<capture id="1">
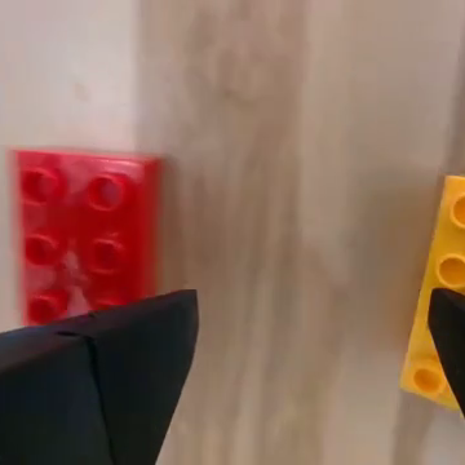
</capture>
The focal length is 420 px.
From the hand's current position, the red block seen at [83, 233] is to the left.
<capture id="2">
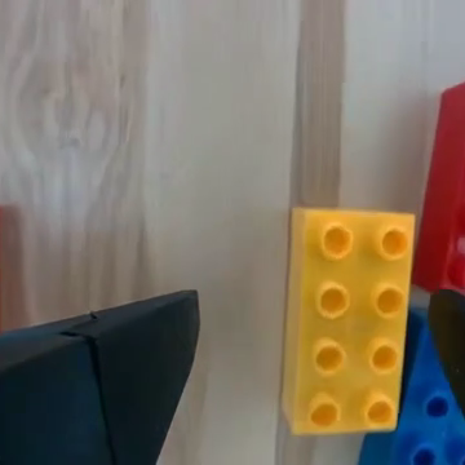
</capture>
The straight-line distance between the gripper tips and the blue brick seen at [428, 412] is 48 mm.
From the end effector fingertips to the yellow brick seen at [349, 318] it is 9 mm.
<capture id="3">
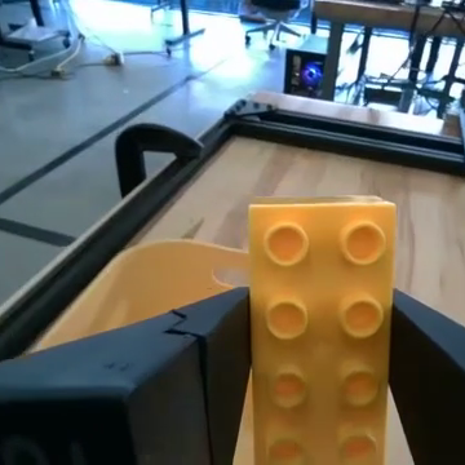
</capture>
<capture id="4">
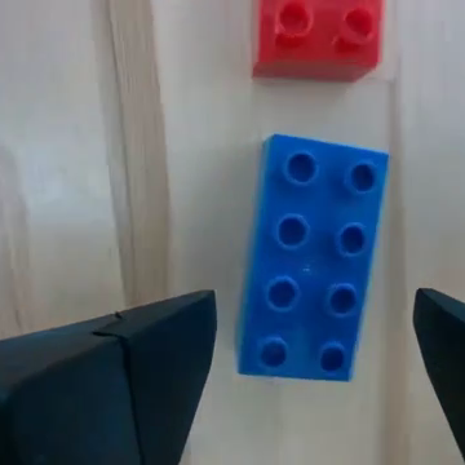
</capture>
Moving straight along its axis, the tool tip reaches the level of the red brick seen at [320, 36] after 15 mm.
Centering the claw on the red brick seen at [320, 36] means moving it 0 mm to the right and 66 mm up.
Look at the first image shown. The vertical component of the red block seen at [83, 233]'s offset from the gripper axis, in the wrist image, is 21 mm up.
